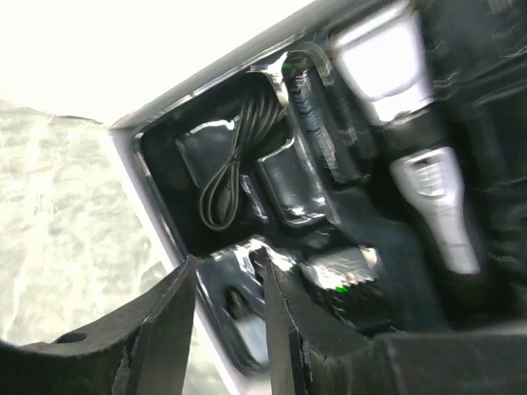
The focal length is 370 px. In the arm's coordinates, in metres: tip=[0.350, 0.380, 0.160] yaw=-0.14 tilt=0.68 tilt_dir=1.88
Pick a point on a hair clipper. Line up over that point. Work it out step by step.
Hair clipper: pixel (429, 189)
Where the gripper would land: (289, 213)
Error right in the picture ≈ 0.080 m
Error up in the picture ≈ 0.021 m
Picture right, in the arm's axes = (cos(yaw), sin(yaw)) = (cos(-0.14), sin(-0.14)) = (0.990, -0.140)
Picture up, in the arm's axes = (-sin(yaw), cos(yaw)) = (0.140, 0.990)
Move = error right · picture right + error up · picture up = 0.080 · (0.990, -0.140) + 0.021 · (0.140, 0.990) = (0.082, 0.010) m
Goal = tip + move = (0.350, 0.380) + (0.082, 0.010) = (0.432, 0.390) m
Distance to move = √(0.082² + 0.010²) = 0.083 m
Lined up before the move (within 0.02 m)? 0.083 ≥ 0.02, so no
